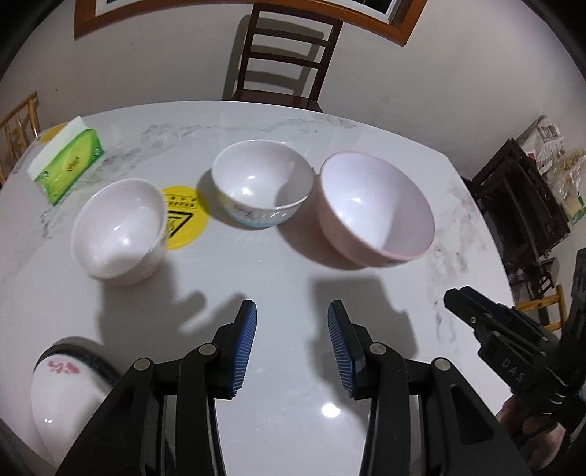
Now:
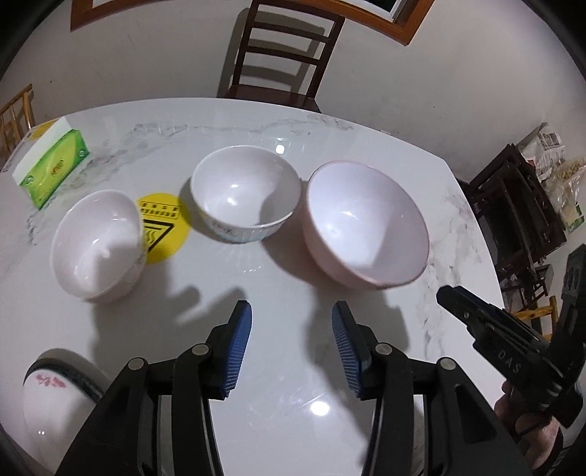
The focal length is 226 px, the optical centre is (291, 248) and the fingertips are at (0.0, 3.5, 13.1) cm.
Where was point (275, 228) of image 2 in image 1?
[291, 211]
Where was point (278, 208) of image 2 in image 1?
[292, 196]
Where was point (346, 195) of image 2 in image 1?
[356, 184]
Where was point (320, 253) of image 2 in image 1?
[336, 233]
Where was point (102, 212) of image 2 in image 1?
[125, 198]
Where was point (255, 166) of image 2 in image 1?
[269, 159]
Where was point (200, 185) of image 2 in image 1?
[220, 174]
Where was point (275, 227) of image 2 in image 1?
[291, 210]
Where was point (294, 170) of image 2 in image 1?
[306, 160]
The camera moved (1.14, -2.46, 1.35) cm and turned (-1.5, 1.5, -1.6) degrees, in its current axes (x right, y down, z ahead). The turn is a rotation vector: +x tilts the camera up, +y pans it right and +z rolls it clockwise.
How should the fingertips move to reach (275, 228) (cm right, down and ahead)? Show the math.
Same point in image 1: (291, 211)
Lens distortion: small
With the camera's turn undone = (291, 211) rotated by (1.5, -1.5, 1.6) degrees = (286, 205)
Shift in y = 205 - 228 = -23 px
Pixels from centre = 205 - 248 = -43 px
Depth = (focal length * move down - pixels from centre * move ahead) / shift = (226 * (-2.46) - (-43) * 1.35) / (-23) = (-555.96 - (-58.05)) / (-23) = -497.91 / (-23) = 21.6 cm
Right of the camera = (x - centre x) * depth / focal length = (275 - 291) * 21.6 / 226 = -1.5 cm
Down from the camera = (y - centre y) * depth / focal length = (228 - 248) * 21.6 / 226 = -1.9 cm
Offset = (right, down, depth) - fingertips = (-1.5, -1.9, 21.6) - (0.0, 3.5, 13.1) = (-1.5, -5.4, 8.5) cm
Would closing now pinch that exact spot? no
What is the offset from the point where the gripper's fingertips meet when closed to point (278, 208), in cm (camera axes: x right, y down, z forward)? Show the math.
Same point in image 1: (292, 196)
Lens distortion: small
With the camera's turn undone = (292, 196) rotated by (1.5, -1.5, 1.6) degrees = (288, 190)
Shift in y = 190 - 208 = -18 px
Pixels from centre = 190 - 248 = -58 px
Depth = (focal length * move down - pixels from centre * move ahead) / shift = (226 * (-2.46) - (-58) * 1.35) / (-18) = (-555.96 - (-78.3)) / (-18) = -477.66 / (-18) = 26.5 cm
Right of the camera = (x - centre x) * depth / focal length = (278 - 291) * 26.5 / 226 = -1.5 cm
Down from the camera = (y - centre y) * depth / focal length = (208 - 248) * 26.5 / 226 = -4.7 cm
Offset = (right, down, depth) - fingertips = (-1.5, -4.7, 26.5) - (0.0, 3.5, 13.1) = (-1.5, -8.2, 13.4) cm
Would closing now pinch that exact spot? no
